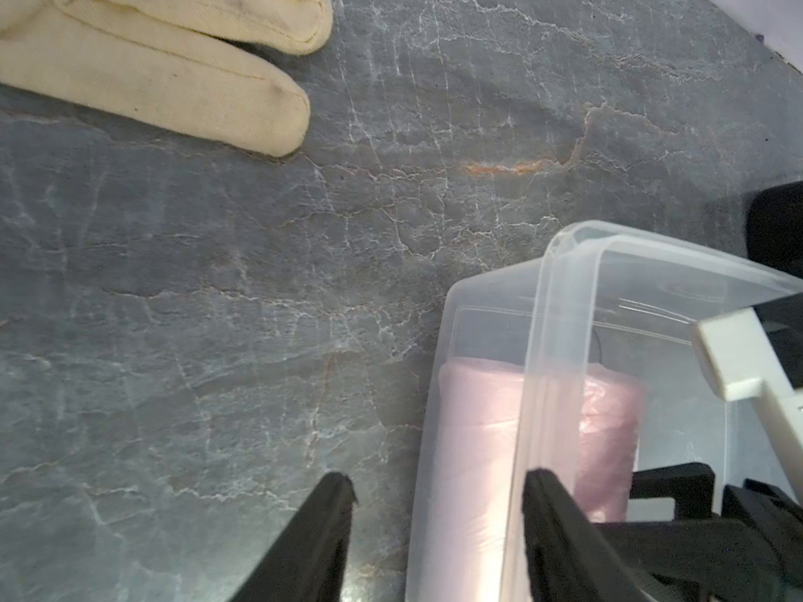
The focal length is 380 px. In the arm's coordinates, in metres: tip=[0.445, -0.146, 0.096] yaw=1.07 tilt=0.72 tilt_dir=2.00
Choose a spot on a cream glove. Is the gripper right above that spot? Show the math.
Cream glove: at (118, 28)
Spot straight below the gripper: (344, 416)
Gap right in the picture: about -0.083 m
Gap up in the picture: about 0.133 m
Picture right, in the arm's axes = (cos(yaw), sin(yaw)) = (cos(1.07), sin(1.07)) = (0.480, 0.877)
Picture up, in the arm's axes = (-sin(yaw), cos(yaw)) = (-0.877, 0.480)
Move = gap right * picture right + gap up * picture up = -0.083 * (0.480, 0.877) + 0.133 * (-0.877, 0.480) = (-0.156, -0.009) m
Goal = tip + move = (0.445, -0.146) + (-0.156, -0.009) = (0.289, -0.155) m
Length of the move = sqrt((-0.156)^2 + (-0.009)^2) = 0.156 m
Lined up (within 0.02 m)? 0.156 >= 0.02, so no
